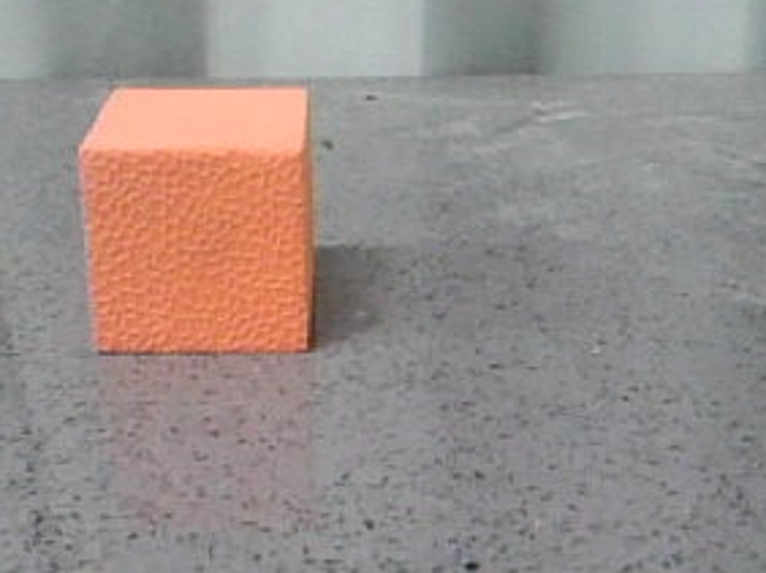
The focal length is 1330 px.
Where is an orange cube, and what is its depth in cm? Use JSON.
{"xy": [191, 169], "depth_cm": 35.3}
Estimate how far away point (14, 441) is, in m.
0.330
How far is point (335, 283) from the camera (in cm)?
42.2
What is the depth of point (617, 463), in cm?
32.2
